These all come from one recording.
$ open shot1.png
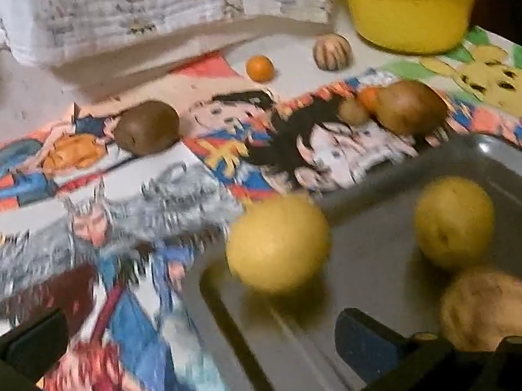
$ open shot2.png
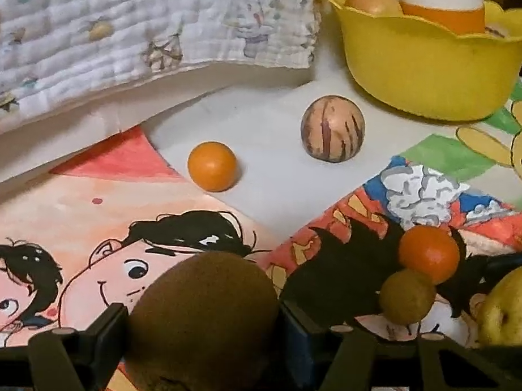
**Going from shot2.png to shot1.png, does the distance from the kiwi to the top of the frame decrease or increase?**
Decrease.

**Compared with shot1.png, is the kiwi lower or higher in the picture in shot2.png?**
Lower.

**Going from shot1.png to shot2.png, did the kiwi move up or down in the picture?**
Down.

